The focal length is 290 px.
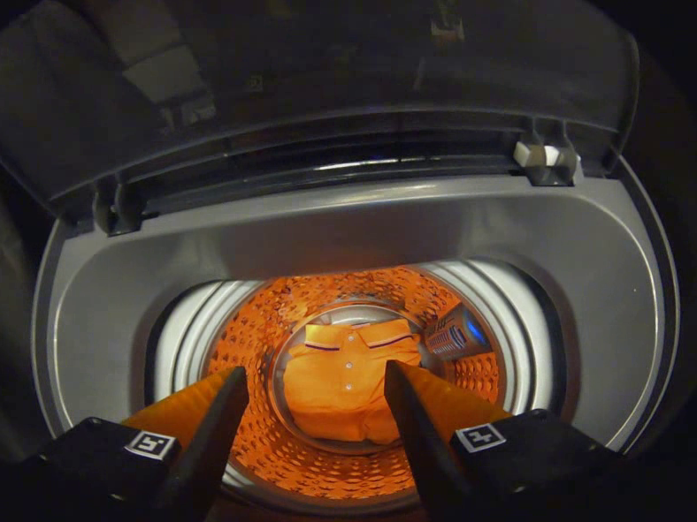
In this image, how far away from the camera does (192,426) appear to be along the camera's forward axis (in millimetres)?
80

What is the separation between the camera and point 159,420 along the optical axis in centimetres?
7.7

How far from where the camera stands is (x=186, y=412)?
0.09 metres

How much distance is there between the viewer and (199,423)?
0.08 meters

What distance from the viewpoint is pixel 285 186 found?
0.439ft
